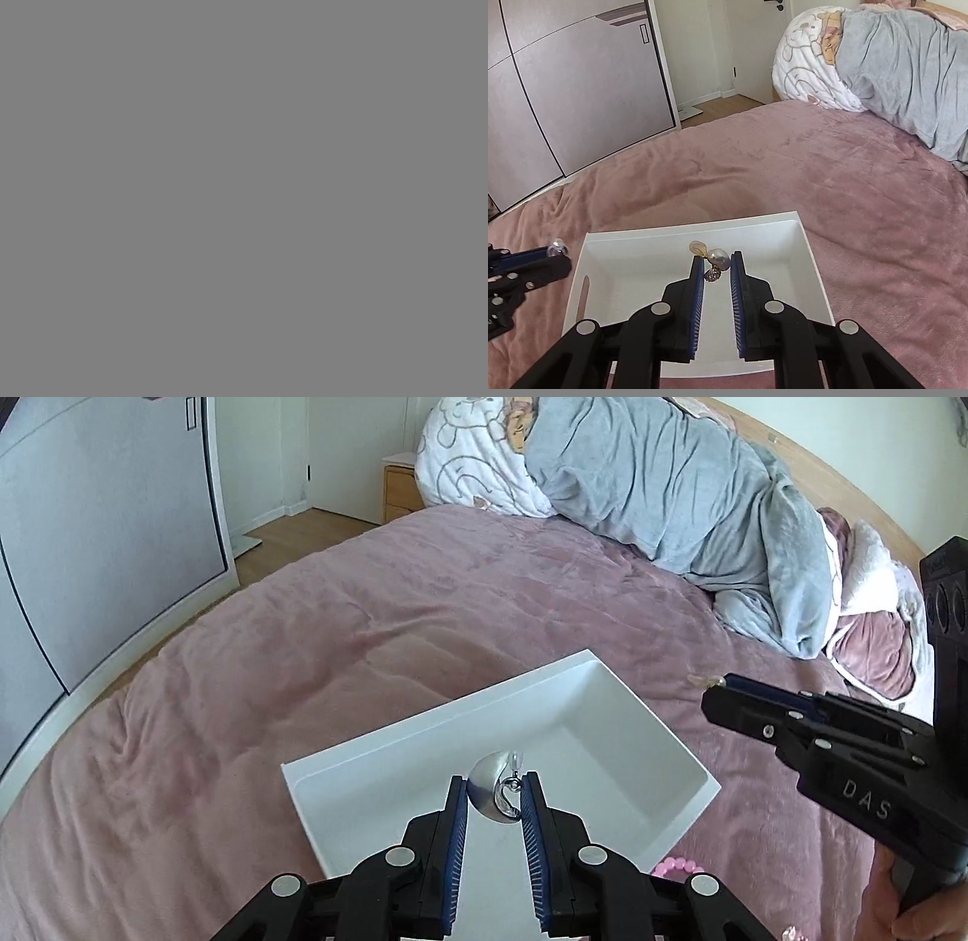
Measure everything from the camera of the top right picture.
What depth would a depth sensor at the camera report for the pearl earring at (718, 258)? Report lengths in cm. Just the number.
12.1
What depth would a depth sensor at the camera report for the pillow at (805, 63)? Report lengths in cm. Just the number.
69.0
What depth would a depth sensor at the camera report for the spot at (613, 302)? Report lengths in cm. Just the number.
32.1
What depth would a depth sensor at the camera report for the wardrobe at (540, 74)? Report lengths in cm. Just the number.
102.6
